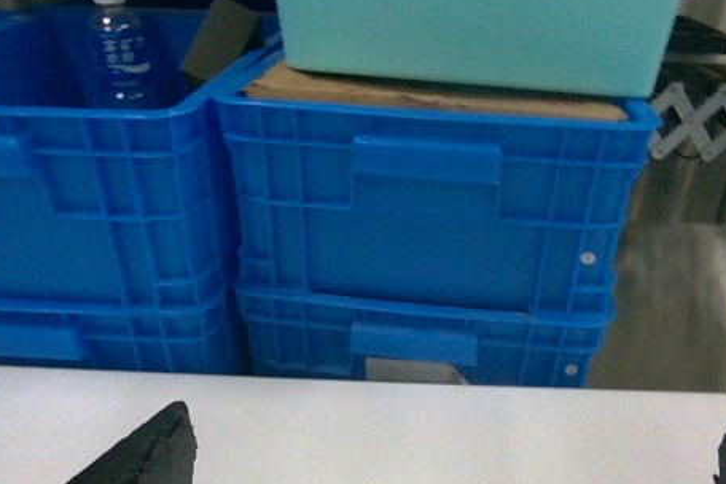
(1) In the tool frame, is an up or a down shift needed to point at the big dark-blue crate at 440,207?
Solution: down
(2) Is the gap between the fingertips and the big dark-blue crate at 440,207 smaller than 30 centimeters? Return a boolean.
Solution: false
